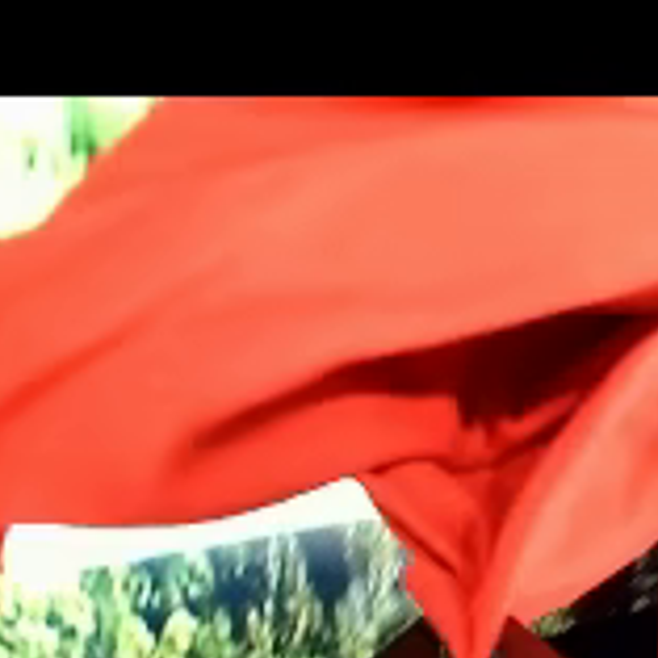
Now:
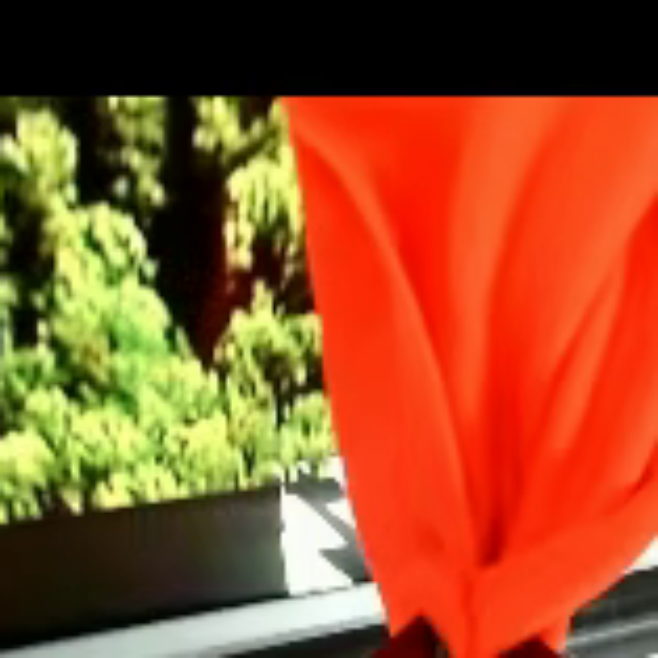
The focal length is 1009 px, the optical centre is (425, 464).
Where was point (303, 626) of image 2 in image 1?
out of view
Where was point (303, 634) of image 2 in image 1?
out of view
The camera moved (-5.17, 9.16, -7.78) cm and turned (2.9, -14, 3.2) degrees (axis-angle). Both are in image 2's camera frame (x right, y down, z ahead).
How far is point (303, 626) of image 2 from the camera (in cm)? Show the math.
Same point in image 1: out of view, so can't triangulate
Depth by eye: about 27.9 cm
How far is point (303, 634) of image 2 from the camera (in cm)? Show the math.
Same point in image 1: out of view, so can't triangulate
Depth by eye: about 27.9 cm
